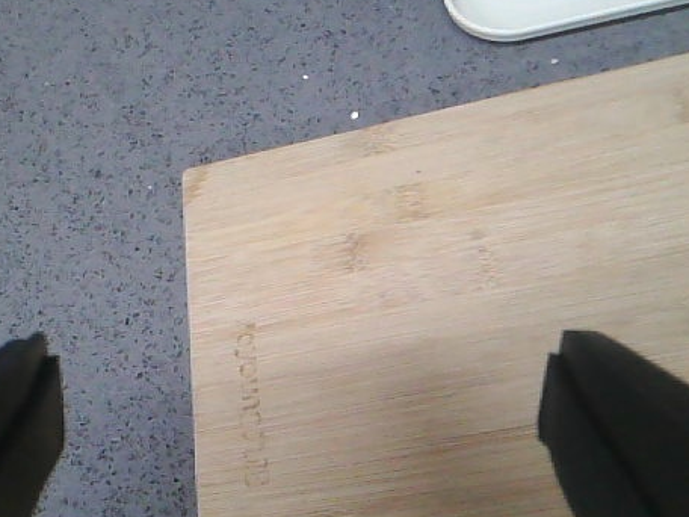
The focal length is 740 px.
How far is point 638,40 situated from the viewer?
366 millimetres

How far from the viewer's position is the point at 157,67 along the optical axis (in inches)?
16.35

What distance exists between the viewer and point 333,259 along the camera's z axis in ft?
1.098

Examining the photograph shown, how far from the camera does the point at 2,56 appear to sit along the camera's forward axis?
43.9 centimetres

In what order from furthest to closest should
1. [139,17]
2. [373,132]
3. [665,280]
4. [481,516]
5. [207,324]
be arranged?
[139,17] → [373,132] → [207,324] → [665,280] → [481,516]

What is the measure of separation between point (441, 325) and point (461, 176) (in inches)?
2.78

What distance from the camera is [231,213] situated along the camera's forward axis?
352mm

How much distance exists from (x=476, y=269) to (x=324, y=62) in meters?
0.148

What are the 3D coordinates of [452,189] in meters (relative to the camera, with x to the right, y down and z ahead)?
(0.049, -0.031, 0.337)

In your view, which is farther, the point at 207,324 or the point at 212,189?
the point at 212,189

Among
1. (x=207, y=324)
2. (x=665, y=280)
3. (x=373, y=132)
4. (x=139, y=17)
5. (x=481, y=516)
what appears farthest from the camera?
(x=139, y=17)

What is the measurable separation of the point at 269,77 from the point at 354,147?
0.078m

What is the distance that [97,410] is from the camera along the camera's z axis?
1.132ft

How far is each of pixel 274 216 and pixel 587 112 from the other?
5.90 inches

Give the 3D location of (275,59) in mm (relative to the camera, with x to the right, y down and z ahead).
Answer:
(-38, -110, 402)

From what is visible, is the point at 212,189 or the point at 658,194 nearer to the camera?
the point at 658,194

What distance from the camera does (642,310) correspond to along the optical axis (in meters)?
0.304

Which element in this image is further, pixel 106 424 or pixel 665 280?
pixel 106 424

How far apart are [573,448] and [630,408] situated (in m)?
0.018

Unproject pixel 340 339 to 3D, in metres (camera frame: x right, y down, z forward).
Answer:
(-0.002, 0.034, 0.320)

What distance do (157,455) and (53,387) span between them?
244mm

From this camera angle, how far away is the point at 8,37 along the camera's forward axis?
445 millimetres

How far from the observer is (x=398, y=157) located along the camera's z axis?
0.347 meters
